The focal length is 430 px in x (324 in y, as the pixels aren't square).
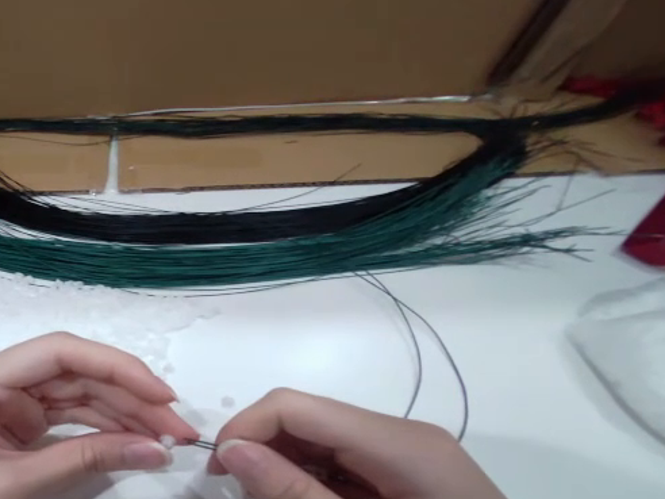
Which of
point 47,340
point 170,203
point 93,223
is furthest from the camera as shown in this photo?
point 170,203

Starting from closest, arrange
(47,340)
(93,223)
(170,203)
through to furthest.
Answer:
1. (47,340)
2. (93,223)
3. (170,203)

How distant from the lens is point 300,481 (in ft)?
0.413

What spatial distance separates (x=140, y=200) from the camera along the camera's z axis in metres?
0.325

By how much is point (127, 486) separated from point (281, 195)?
29.3 centimetres

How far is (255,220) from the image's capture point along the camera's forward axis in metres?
0.324

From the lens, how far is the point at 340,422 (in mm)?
135

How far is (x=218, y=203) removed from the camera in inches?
13.60

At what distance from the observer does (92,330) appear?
0.674 ft

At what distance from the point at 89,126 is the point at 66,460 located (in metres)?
0.425

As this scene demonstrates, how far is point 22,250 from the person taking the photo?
237 millimetres

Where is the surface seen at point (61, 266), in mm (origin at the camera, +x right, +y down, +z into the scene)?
(-150, 3, 234)

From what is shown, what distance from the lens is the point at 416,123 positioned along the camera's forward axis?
19.43 inches

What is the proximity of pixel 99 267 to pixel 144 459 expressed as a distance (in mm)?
172

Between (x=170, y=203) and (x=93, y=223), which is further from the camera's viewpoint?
(x=170, y=203)

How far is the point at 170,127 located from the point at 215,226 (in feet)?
0.643

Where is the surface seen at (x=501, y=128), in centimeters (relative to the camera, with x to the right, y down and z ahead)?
(11.4, -11.9, 49.8)

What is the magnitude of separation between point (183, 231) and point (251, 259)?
5.4 centimetres

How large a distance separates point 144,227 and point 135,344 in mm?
125

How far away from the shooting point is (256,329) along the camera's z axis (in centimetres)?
24.2

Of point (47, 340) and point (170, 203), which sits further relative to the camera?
point (170, 203)

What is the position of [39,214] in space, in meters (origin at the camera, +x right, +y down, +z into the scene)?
(-0.194, -0.048, 0.279)
